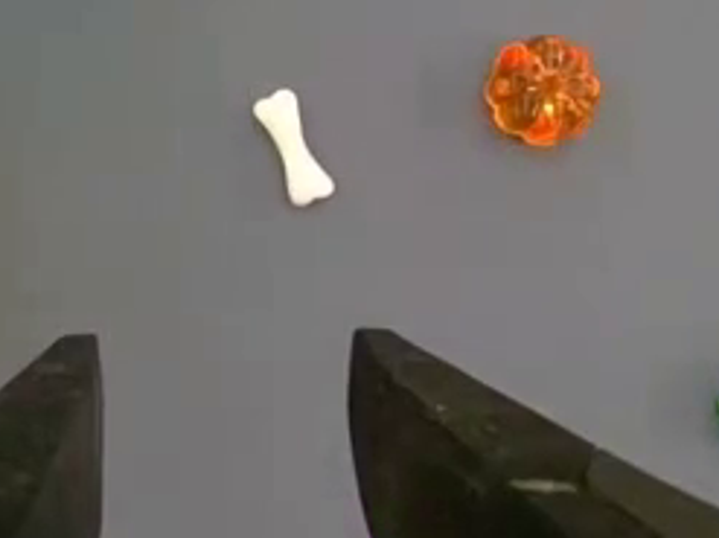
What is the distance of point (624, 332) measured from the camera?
22.4 centimetres

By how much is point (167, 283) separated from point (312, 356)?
0.114 ft

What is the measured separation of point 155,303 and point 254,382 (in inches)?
1.05

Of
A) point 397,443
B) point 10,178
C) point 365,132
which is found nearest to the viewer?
point 397,443

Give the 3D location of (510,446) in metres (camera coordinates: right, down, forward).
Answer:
(0.011, 0.014, 0.082)

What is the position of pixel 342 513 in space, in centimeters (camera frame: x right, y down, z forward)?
(-0.5, 5.1, 20.5)

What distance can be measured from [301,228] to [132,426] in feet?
0.183

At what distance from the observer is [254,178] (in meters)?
0.207

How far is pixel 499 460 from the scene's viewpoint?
3.08 inches

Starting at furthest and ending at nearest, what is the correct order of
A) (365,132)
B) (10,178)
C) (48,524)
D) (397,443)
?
(365,132), (10,178), (397,443), (48,524)

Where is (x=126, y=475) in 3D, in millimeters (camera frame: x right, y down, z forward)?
(-48, 43, 194)

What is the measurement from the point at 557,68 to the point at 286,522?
0.113 m

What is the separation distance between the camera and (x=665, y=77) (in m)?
0.232

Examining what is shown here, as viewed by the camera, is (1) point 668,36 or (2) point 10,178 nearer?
(2) point 10,178

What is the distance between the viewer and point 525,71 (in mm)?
217

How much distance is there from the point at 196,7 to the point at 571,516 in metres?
0.163

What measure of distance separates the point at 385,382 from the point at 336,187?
119mm

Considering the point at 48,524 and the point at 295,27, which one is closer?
the point at 48,524

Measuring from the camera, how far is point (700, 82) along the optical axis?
23.4 cm

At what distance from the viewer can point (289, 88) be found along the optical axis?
21.0 centimetres

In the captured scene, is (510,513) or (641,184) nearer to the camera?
(510,513)

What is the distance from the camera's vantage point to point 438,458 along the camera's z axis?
3.38 inches

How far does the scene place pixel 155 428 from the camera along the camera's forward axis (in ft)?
0.644
